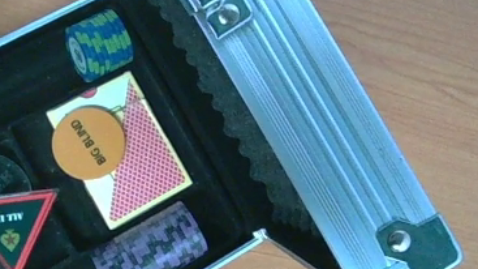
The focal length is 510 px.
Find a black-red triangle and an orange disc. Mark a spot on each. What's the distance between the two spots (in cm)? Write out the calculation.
Black-red triangle: at (8, 222), depth ≈ 33.9 cm
Orange disc: at (89, 139), depth ≈ 34.3 cm
Gap in the image plane ≈ 7.7 cm
Depth gap = 34.3 - 33.9 = 0.4 cm
Total distance = √(gap in the image plane² + depth gap²) = √(7.7² + 0.4²) = 7.7 cm
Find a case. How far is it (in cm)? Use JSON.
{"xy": [291, 157], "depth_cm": 14.3}
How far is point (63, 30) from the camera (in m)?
0.359
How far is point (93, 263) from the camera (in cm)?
34.6
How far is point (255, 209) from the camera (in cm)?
33.9
